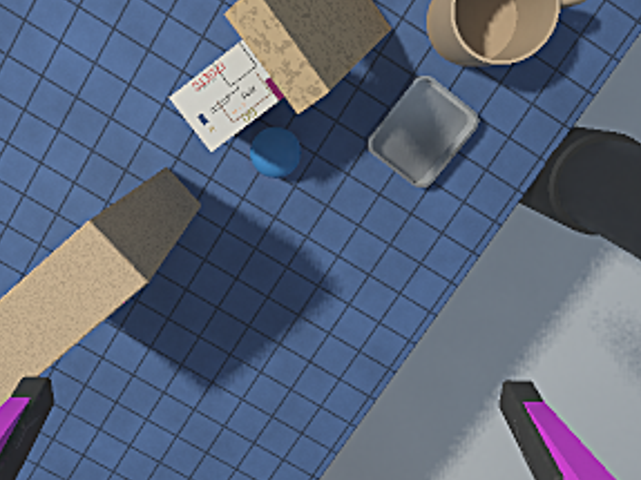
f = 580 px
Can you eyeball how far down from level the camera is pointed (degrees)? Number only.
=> 75
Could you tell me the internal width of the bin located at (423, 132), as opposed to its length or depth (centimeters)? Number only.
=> 6.0
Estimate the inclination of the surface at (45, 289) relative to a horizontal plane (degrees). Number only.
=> 0
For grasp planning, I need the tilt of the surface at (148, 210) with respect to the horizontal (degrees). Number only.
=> 90
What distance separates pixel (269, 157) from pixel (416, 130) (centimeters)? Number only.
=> 13.4
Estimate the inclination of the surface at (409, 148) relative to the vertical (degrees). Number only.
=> 90
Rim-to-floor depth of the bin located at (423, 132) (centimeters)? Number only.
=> 2.0
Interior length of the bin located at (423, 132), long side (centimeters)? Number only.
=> 7.3
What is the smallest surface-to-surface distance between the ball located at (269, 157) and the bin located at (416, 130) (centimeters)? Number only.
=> 5.6
